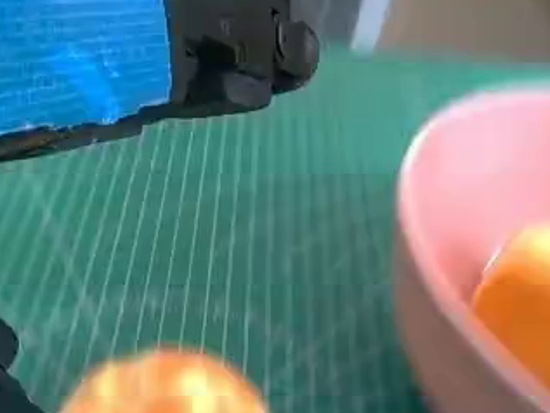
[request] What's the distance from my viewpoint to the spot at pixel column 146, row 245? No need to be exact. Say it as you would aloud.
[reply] Thirty-three centimetres.
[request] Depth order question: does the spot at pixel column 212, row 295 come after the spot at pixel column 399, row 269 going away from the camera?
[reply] Yep.
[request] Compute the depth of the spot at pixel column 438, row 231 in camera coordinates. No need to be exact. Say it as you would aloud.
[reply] Thirty centimetres.
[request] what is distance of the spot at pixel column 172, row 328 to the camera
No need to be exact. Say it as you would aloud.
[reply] Twenty-nine centimetres.
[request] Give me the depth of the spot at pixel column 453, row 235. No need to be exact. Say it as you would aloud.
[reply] Thirty-one centimetres.
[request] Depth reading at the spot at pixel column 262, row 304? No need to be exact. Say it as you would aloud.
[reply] Thirty-one centimetres.
